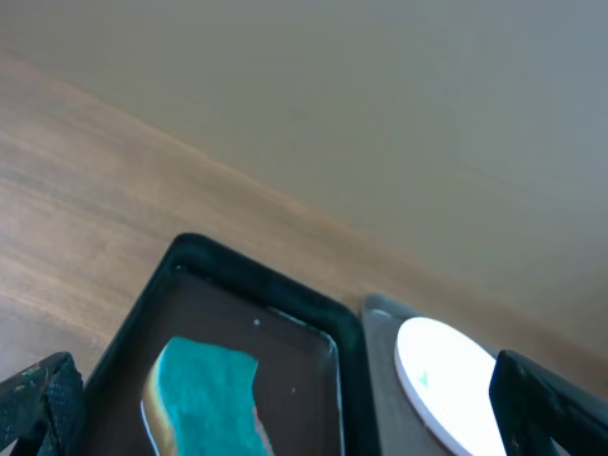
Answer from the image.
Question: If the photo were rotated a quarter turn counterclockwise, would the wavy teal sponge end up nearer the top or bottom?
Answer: bottom

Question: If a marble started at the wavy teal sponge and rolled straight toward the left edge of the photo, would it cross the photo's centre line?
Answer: no

